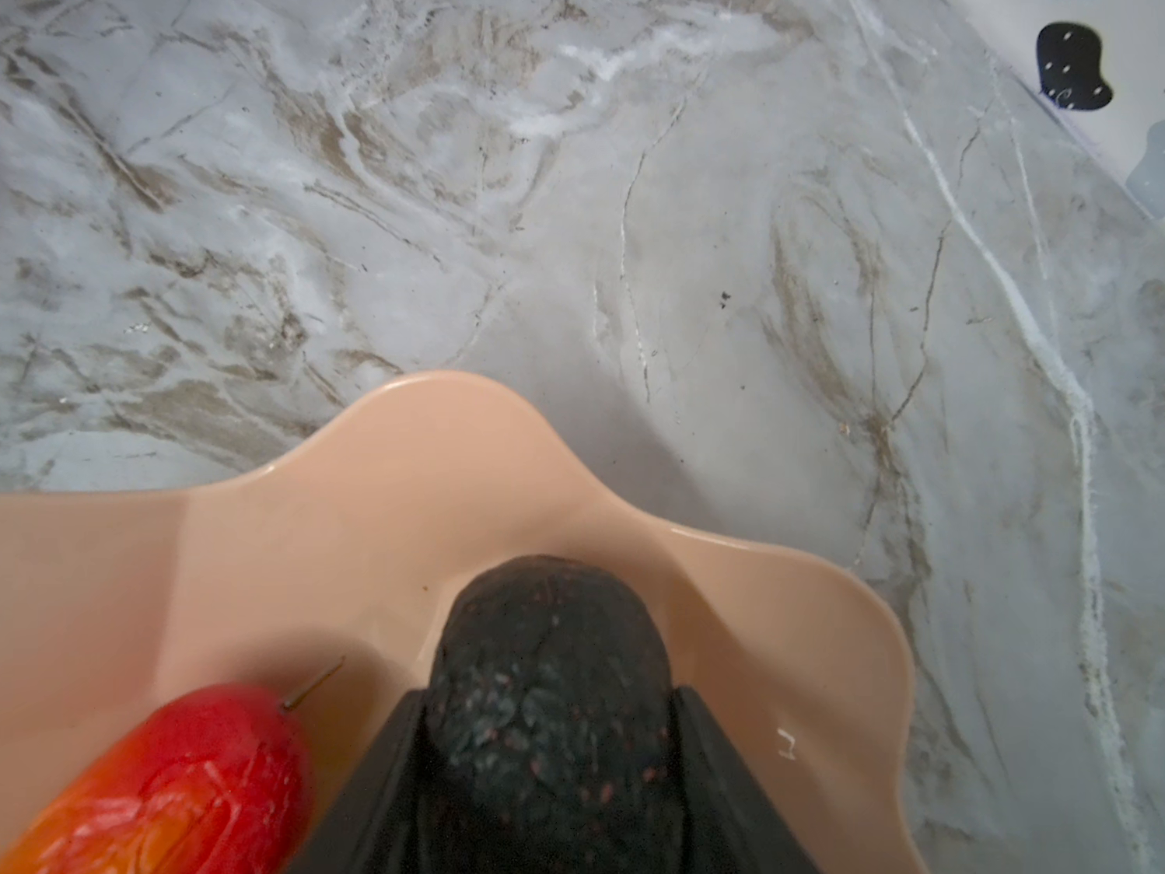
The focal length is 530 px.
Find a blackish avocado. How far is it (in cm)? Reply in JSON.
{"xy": [553, 802], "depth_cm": 6.7}
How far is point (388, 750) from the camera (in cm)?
7.7
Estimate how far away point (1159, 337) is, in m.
0.235
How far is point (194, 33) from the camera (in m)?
0.196
